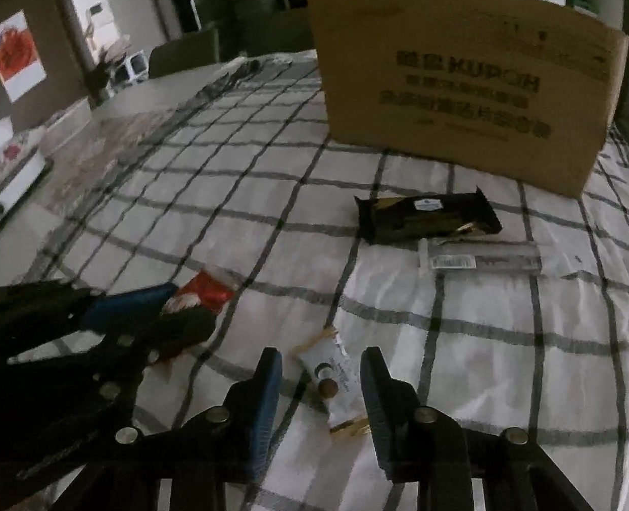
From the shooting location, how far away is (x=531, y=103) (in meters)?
0.156

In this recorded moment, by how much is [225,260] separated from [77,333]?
0.137 meters

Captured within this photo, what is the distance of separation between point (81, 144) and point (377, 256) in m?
0.739

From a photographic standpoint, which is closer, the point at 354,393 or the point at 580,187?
the point at 354,393

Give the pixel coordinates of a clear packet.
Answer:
(483,259)

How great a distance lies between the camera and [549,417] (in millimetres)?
102

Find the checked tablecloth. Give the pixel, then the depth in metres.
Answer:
(493, 344), 0.135 metres

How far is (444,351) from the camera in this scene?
0.139 meters

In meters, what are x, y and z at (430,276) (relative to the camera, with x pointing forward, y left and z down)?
(0.169, -0.066, 0.012)

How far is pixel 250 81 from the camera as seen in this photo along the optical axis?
49.0cm

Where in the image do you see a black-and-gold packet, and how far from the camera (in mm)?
(428, 216), 187 mm

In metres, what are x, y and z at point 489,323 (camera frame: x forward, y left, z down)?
(0.143, -0.093, 0.035)

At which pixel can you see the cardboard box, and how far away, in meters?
(463,91), 0.180 meters

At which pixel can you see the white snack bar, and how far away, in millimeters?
(335,387), 130 millimeters

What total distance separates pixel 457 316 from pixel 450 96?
0.154m

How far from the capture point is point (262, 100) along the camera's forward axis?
0.401 meters

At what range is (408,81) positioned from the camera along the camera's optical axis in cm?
19.6

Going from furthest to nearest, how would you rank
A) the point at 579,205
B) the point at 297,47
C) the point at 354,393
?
1. the point at 297,47
2. the point at 579,205
3. the point at 354,393

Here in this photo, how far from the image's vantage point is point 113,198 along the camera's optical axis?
0.304m

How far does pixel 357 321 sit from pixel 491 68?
0.610 ft

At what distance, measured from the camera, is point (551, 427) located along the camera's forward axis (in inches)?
3.89

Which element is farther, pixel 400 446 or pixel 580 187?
pixel 580 187
